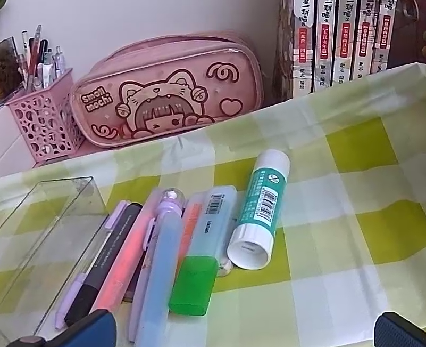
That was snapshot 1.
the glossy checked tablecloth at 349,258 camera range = 25.3 cm
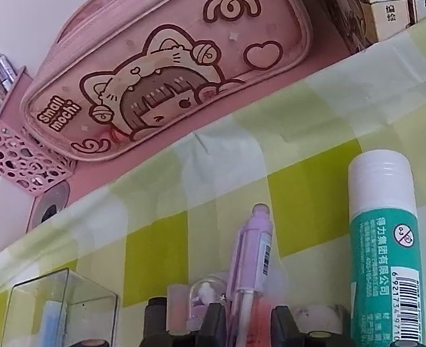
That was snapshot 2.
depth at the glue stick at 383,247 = 13.7 cm
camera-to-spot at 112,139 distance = 31.5 cm
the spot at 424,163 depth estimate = 17.4 cm
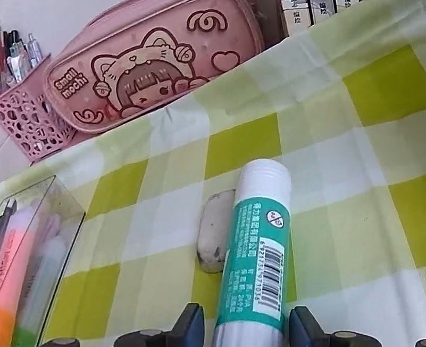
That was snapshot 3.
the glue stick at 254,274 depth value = 15.5 cm
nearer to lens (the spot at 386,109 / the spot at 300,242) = the spot at 300,242
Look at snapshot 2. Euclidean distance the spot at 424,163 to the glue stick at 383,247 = 6.3 cm
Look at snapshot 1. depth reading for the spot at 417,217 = 26.5 cm
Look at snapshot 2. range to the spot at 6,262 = 30.5 cm
